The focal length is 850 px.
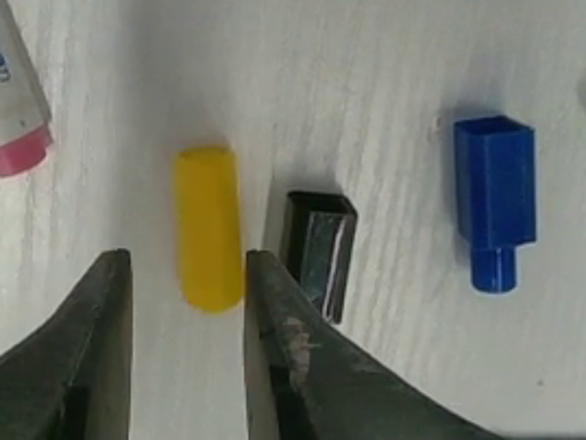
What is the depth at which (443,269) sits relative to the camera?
0.18 meters

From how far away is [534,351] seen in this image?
18.9 cm

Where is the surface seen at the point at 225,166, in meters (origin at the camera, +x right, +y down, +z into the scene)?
(-0.013, -0.010, 0.158)

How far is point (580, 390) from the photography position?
19.3 cm

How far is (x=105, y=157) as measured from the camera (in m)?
0.16

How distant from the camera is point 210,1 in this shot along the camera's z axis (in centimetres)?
15.4

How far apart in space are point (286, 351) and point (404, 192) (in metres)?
0.08

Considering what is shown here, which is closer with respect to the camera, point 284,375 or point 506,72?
point 284,375

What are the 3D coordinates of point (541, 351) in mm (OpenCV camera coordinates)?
(52, 28, 189)

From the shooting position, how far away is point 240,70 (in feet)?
0.52

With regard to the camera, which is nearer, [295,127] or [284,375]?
[284,375]

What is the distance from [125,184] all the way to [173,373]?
1.66 inches

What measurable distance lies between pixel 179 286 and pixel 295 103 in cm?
4.4

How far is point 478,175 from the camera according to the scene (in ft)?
0.54

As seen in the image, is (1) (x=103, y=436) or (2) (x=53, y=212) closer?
(1) (x=103, y=436)

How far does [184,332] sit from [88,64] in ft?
0.19

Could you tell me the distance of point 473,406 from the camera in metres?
0.19

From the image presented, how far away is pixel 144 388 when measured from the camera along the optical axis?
0.18 meters

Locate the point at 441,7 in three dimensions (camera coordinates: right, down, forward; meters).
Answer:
(0.028, -0.040, 0.161)

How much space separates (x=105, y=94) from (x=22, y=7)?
22mm

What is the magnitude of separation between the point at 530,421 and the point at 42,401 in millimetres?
136
